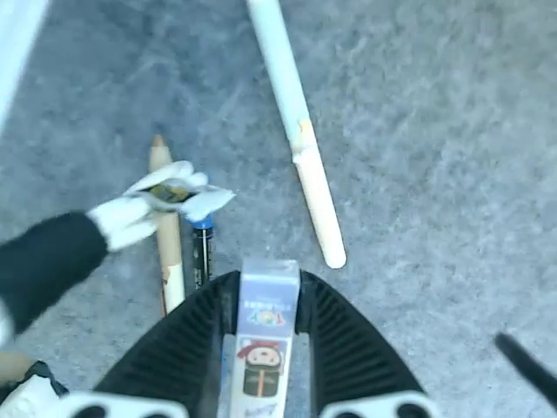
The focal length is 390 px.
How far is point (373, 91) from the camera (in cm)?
17.8
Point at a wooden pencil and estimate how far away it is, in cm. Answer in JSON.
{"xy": [166, 253], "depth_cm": 20.5}
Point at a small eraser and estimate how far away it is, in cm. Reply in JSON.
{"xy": [260, 340], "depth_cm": 12.0}
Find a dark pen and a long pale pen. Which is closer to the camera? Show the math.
Dark pen: at (202, 253), depth ≈ 20.6 cm
Long pale pen: at (296, 139), depth ≈ 17.7 cm
Depths: 17.7 < 20.6
Answer: long pale pen
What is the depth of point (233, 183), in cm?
19.7
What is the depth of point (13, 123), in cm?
18.8
